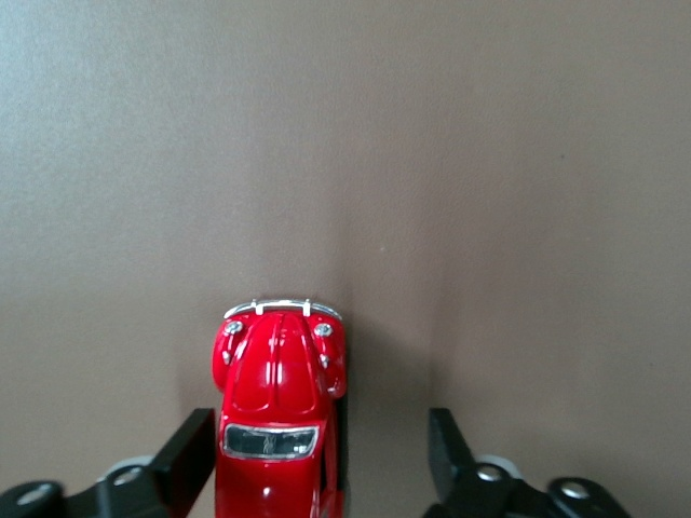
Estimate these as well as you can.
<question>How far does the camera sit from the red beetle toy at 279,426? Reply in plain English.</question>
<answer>Along the camera's viewing axis, the red beetle toy at 279,426 is 12.9 centimetres out.</answer>
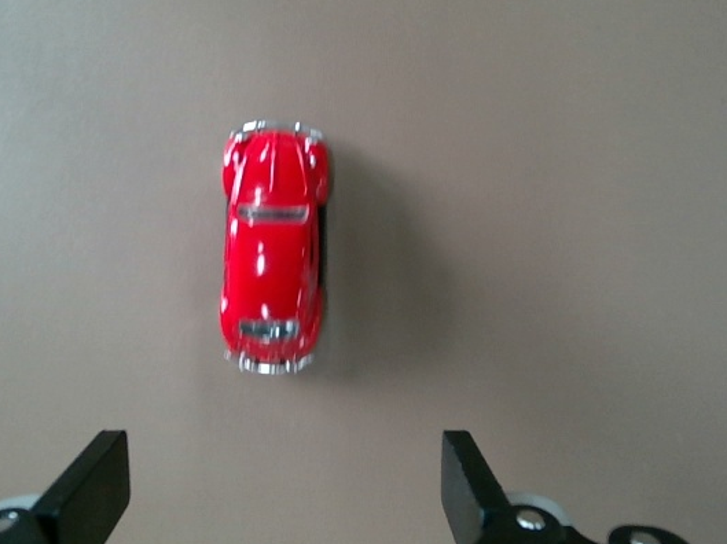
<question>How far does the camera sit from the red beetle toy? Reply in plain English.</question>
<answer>Along the camera's viewing axis, the red beetle toy is 20.8 centimetres out.</answer>
